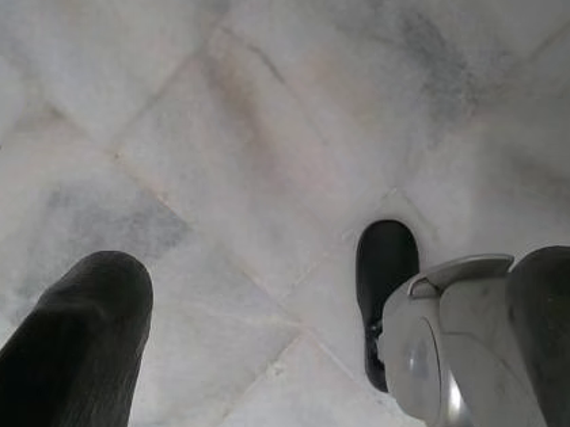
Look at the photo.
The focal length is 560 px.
[request] Give me the range from the camera to point [471, 344]. I need it in millimeters. Use a full sentence.
[reply] Point [471, 344] is at a depth of 226 millimetres.
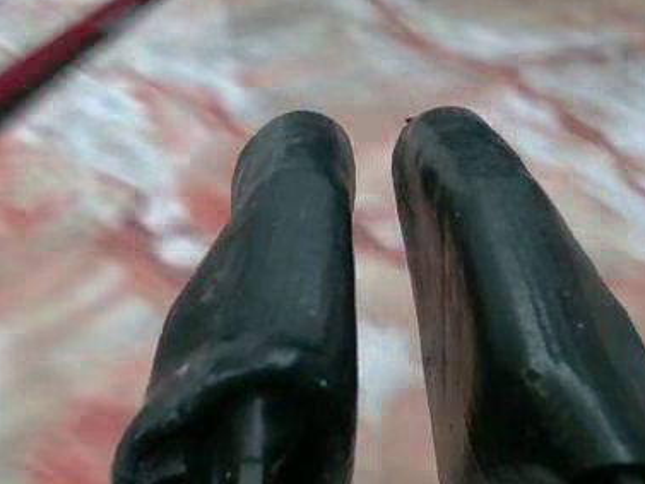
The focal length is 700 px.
[request] Give me the range from the camera to point [9, 370]. I need it in millimeters. Use a full sentence.
[reply] Point [9, 370] is at a depth of 251 millimetres.
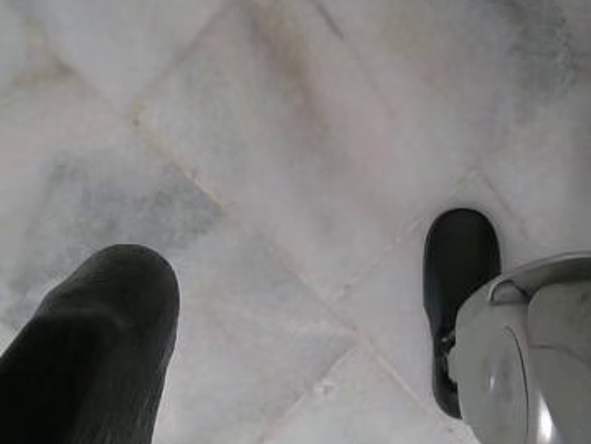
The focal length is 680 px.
[request] Give me the range from the camera to point [375, 281]. I need it in millimeters. Use a full sentence.
[reply] Point [375, 281] is at a depth of 593 millimetres.
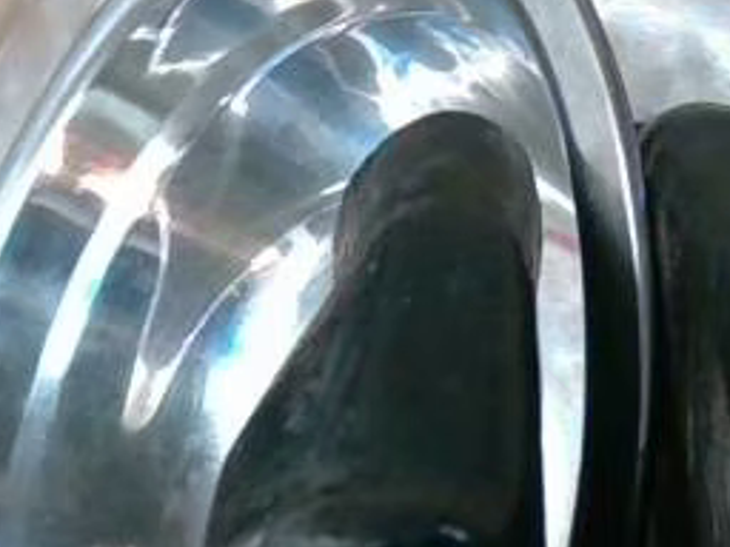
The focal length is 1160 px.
[request] Give me the range from the camera to point [35, 232]. I need it in millimeters. Use a full sentence.
[reply] Point [35, 232] is at a depth of 183 millimetres.
